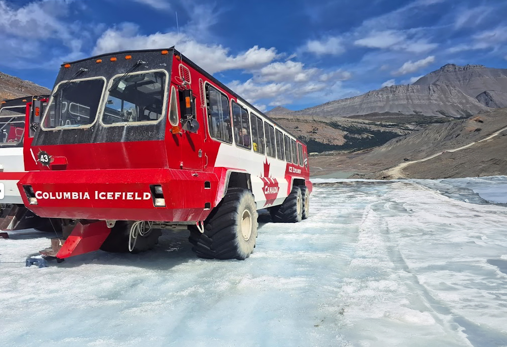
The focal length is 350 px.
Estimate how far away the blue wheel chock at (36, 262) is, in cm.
449.6
